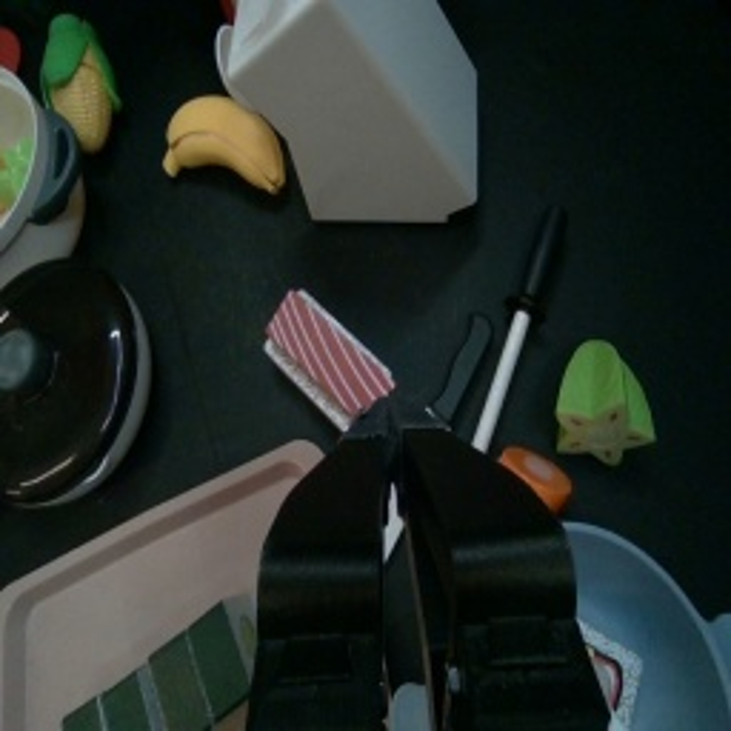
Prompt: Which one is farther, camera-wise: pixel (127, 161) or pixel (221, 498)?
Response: Pixel (127, 161).

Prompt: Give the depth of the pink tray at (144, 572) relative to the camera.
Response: About 0.259 metres.

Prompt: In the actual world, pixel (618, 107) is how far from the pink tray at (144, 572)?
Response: About 0.370 metres.

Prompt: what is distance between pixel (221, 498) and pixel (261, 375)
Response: About 0.060 metres.

